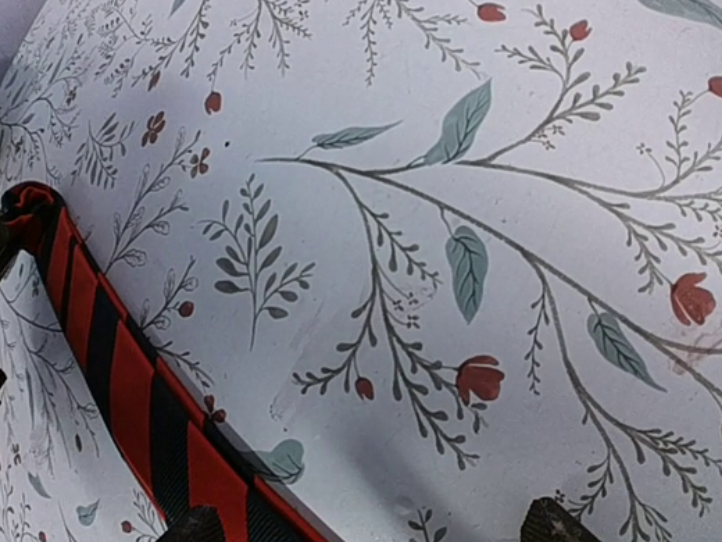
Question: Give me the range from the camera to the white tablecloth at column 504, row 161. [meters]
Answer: 0.114 m

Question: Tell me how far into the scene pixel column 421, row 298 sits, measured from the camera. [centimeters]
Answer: 11.8 cm

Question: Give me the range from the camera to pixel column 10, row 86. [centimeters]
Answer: 36.6 cm

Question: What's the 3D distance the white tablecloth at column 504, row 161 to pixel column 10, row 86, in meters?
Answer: 0.493 m

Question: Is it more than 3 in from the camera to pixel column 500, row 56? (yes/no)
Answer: Yes

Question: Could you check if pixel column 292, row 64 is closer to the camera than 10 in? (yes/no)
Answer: Yes

